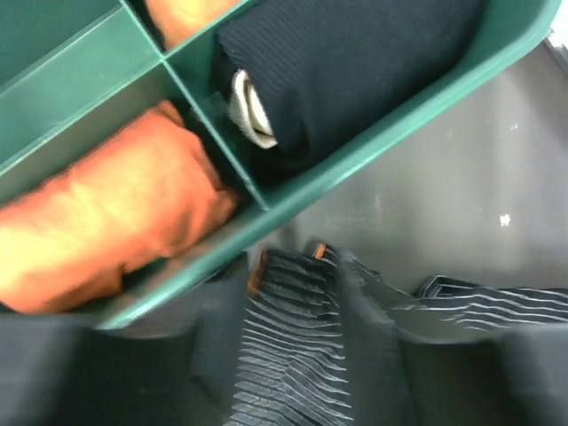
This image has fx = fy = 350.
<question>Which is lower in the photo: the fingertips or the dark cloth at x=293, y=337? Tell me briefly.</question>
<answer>In the photo, the dark cloth at x=293, y=337 appears lower than the fingertips.</answer>
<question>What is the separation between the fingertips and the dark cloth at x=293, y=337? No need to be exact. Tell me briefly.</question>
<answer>About 5cm straight-line.</answer>
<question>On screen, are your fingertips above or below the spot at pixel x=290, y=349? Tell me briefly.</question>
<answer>In the photo, the fingertips are above the spot at pixel x=290, y=349.</answer>
